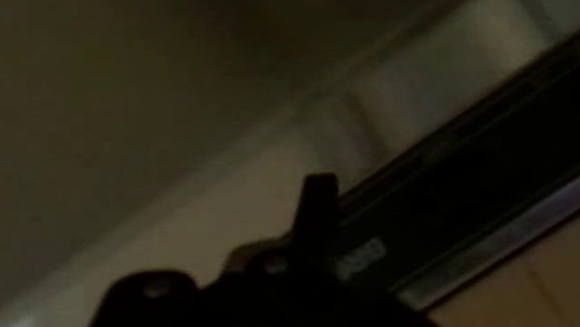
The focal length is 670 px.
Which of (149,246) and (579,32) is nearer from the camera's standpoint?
(579,32)

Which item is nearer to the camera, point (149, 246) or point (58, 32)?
point (58, 32)

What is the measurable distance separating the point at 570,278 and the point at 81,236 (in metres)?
0.140

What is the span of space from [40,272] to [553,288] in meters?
0.150

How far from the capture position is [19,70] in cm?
16.1

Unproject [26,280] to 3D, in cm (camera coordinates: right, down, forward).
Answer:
(-7.8, 3.5, 21.9)

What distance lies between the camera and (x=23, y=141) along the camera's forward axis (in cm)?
17.8

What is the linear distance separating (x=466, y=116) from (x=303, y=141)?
0.047 meters

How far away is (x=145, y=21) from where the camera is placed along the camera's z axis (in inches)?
6.30

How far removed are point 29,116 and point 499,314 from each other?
0.418 ft

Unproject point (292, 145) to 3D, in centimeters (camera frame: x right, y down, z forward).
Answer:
(0.1, -0.5, 19.4)

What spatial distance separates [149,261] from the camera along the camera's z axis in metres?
0.210

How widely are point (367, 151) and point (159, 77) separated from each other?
58 mm

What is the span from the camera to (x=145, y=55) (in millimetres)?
168

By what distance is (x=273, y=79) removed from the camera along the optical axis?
0.184 metres

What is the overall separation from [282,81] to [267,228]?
0.043 metres

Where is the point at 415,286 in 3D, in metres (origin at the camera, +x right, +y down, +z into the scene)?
(0.034, 0.033, 0.181)

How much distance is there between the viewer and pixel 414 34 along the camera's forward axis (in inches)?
7.09

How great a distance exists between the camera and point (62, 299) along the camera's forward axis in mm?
224

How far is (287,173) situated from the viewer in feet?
0.639
